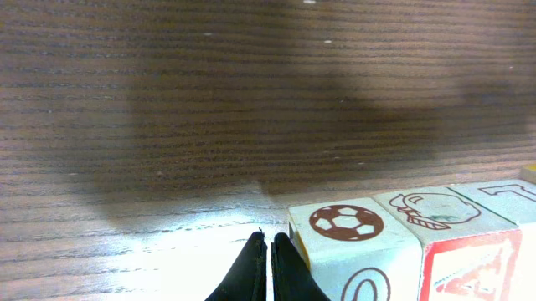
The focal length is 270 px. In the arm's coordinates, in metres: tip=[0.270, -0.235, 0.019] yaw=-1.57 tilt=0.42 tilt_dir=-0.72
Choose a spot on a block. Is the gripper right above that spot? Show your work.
Block: pixel (360, 251)
Going straight down, the gripper lands at: (249, 216)
Error right in the picture ≈ 0.018 m
Error up in the picture ≈ 0.011 m, ignoring height (the point only appears below the landing spot because of the viewpoint)
Picture right, in the arm's axes = (cos(yaw), sin(yaw)) = (cos(-1.57), sin(-1.57)) = (0.001, -1.000)
Picture up, in the arm's axes = (-sin(yaw), cos(yaw)) = (1.000, 0.001)
Move = error right × picture right + error up × picture up = 0.018 × (0.001, -1.000) + 0.011 × (1.000, 0.001) = (0.011, -0.018) m
Target = tip + move = (0.270, -0.235) + (0.011, -0.018) = (0.281, -0.253) m
Length of the move = √(0.011² + (-0.018)²) = 0.021 m
Lined up (within 0.02 m)? 0.021 ≥ 0.02, so no
